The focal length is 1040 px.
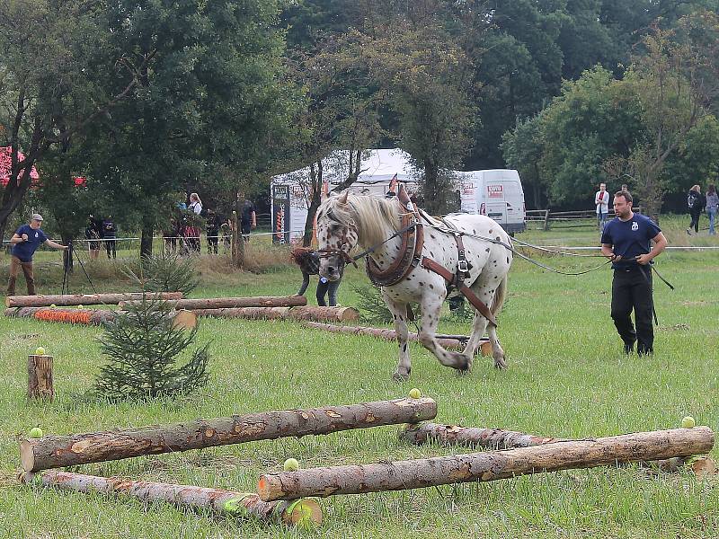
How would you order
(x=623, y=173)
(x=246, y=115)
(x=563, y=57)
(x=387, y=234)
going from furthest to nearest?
(x=563, y=57) → (x=623, y=173) → (x=246, y=115) → (x=387, y=234)

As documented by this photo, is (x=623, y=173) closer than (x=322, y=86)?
No

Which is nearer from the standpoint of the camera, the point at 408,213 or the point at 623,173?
the point at 408,213

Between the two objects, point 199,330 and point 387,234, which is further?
point 199,330

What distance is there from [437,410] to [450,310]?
33.1ft

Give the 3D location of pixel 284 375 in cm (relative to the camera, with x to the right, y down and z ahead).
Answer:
(-89, 126, 1241)

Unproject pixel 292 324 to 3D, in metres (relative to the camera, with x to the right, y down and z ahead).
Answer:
(-1.18, 0.98, 18.39)

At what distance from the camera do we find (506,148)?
67312 millimetres

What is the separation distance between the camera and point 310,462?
7777 mm

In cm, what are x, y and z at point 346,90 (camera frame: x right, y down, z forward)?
(-52, -721, 4188)

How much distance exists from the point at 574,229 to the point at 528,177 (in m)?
14.6

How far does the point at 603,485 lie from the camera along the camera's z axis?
21.7 ft

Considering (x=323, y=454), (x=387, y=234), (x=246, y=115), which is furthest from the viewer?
(x=246, y=115)

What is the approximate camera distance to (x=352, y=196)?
11523 millimetres

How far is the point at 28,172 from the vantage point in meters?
26.9

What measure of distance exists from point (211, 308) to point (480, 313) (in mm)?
8133

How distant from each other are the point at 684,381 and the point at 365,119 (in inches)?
1035

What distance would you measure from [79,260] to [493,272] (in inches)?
622

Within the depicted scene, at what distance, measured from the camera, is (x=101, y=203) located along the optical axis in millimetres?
26484

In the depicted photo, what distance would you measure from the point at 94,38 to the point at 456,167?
1521cm

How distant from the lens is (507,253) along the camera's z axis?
1315cm

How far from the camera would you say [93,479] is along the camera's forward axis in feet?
22.4

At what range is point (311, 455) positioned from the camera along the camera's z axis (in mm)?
8031
